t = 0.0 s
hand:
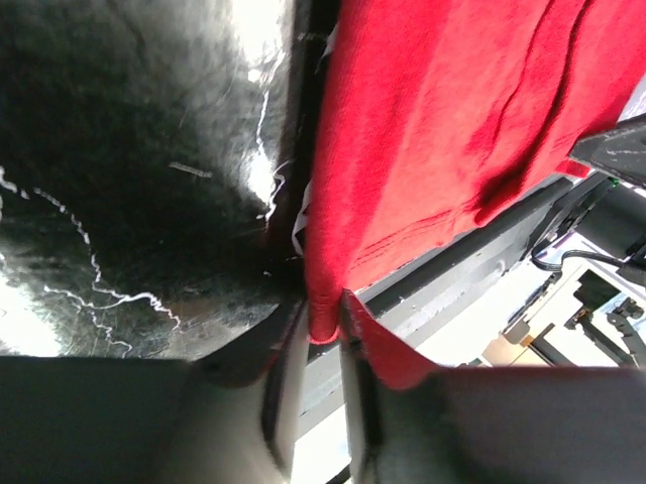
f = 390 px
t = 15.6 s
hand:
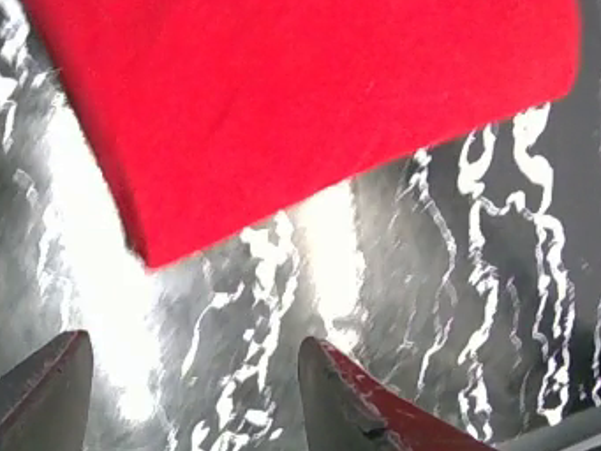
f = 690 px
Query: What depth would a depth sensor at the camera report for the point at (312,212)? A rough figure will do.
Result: Depth: 35 centimetres.
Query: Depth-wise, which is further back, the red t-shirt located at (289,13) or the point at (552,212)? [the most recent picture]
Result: That would be the point at (552,212).
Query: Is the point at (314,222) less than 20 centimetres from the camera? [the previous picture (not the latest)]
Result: Yes
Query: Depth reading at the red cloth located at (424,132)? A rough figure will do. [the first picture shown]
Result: The depth is 13 centimetres.
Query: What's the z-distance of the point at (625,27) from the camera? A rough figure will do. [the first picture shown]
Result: 18 centimetres or so.
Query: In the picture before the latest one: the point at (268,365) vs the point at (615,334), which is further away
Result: The point at (615,334), it's more distant.
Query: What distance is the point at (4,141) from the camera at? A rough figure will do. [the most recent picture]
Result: The depth is 28 centimetres.
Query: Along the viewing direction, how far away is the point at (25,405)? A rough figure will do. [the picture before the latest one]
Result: I'd say 3 centimetres.
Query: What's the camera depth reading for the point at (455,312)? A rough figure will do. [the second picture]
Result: I'd say 41 centimetres.
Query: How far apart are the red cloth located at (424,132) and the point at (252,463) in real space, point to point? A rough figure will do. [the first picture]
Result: Looks like 11 centimetres.
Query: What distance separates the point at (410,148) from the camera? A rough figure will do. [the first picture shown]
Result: The point at (410,148) sits about 13 centimetres away.
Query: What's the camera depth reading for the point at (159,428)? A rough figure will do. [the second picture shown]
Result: About 33 centimetres.
